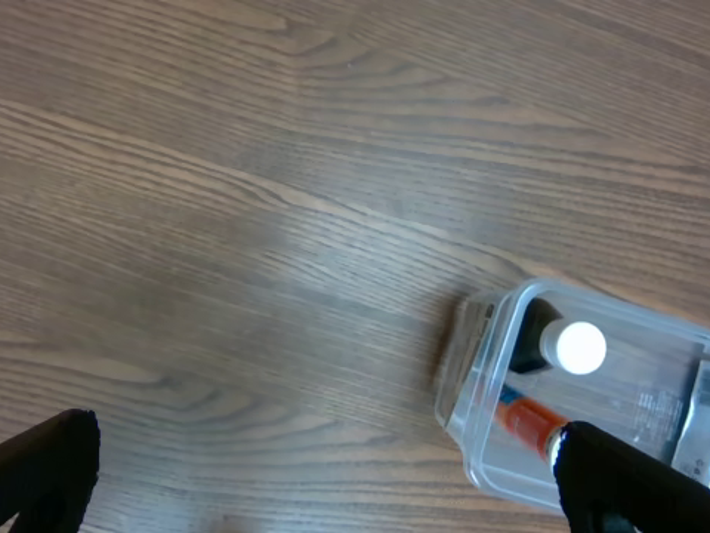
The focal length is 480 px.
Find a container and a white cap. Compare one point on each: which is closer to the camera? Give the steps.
Container: pixel (627, 397), depth: about 39.4 cm
White cap: pixel (571, 339), depth: about 26.8 cm
Compare the depths: 26.8 < 39.4
Closer: white cap
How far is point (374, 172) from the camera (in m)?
0.37
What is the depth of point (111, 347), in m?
0.35
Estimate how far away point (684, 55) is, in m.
0.40
